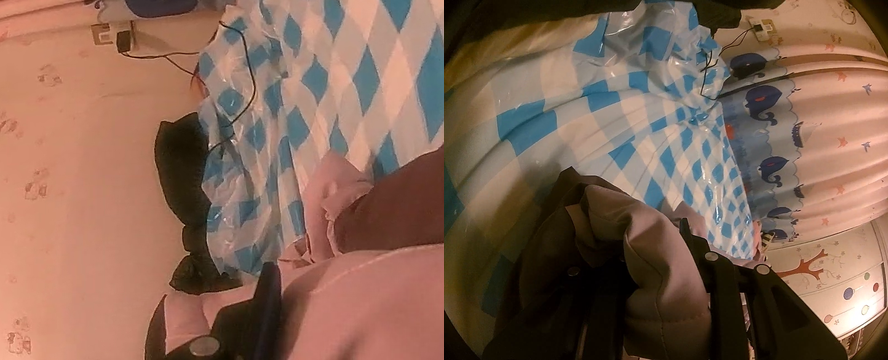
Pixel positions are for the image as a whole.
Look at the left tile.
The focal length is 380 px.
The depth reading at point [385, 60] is 0.278 m.
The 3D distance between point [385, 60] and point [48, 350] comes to 1.130 m.
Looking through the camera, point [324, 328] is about 0.070 m away.
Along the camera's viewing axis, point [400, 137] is 0.256 m out.
